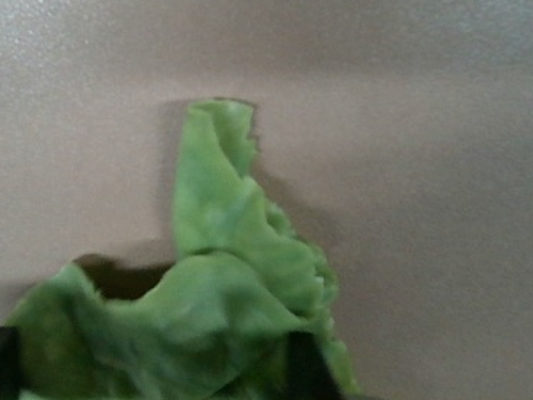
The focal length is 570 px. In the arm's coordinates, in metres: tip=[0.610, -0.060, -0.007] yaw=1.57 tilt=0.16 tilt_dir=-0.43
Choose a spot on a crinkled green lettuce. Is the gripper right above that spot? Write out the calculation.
Crinkled green lettuce: at (151, 396)
Where the gripper would land: (152, 367)
Error right in the picture ≈ 0.002 m
Error up in the picture ≈ 0.003 m
Picture right, in the arm's axes = (cos(yaw), sin(yaw)) = (cos(1.57), sin(1.57)) = (0.001, 1.000)
Picture up, in the arm's axes = (-sin(yaw), cos(yaw)) = (-1.000, 0.001)
Move = error right × picture right + error up × picture up = 0.002 × (0.001, 1.000) + 0.003 × (-1.000, 0.001) = (-0.003, 0.002) m
Goal = tip + move = (0.610, -0.060) + (-0.003, 0.002) = (0.607, -0.058) m
Distance to move = √((-0.003)² + 0.002²) = 0.004 m
Lined up (within 0.02 m)? 0.004 < 0.02, so yes
